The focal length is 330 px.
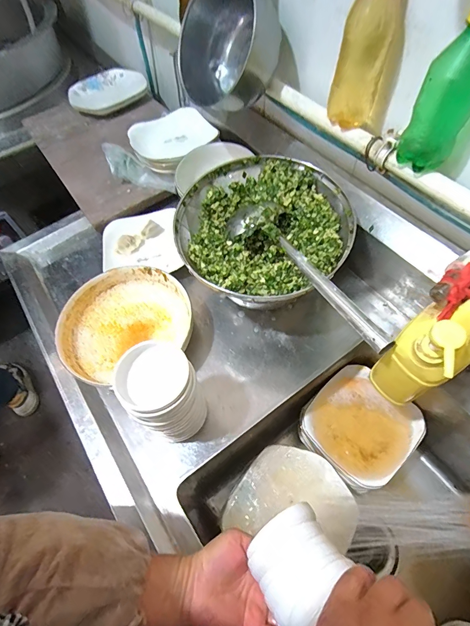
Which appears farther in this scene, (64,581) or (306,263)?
(306,263)

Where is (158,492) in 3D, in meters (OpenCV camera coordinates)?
(-0.109, 0.257, 0.477)

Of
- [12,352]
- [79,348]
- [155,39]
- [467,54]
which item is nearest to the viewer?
[467,54]

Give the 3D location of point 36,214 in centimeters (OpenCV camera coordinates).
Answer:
(-69.5, -34.6, 116.8)

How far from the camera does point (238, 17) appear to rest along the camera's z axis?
21.95 inches

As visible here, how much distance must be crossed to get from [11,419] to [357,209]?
1.489m

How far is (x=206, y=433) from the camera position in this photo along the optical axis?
0.515 metres

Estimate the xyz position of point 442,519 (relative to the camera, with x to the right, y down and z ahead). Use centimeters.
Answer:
(37.4, 37.1, 59.9)

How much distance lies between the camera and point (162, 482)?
1.584ft

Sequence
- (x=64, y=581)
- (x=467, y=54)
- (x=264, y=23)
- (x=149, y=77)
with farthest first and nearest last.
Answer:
(x=149, y=77), (x=264, y=23), (x=467, y=54), (x=64, y=581)

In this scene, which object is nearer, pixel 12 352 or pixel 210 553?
pixel 210 553

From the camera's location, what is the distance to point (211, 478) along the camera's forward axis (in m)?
0.639

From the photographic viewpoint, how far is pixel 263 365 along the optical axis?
0.566 meters

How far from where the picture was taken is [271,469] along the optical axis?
597mm

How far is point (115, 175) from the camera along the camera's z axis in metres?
0.767

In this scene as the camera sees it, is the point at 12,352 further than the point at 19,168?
Yes

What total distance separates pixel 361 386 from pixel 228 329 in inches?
11.28

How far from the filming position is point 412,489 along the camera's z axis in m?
0.644

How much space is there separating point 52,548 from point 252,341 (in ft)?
1.260

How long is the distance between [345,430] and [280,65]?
0.661m

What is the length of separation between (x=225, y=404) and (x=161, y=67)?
1056 mm

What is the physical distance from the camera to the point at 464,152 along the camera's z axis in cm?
41.5

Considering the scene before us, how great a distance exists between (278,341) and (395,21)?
0.450 m
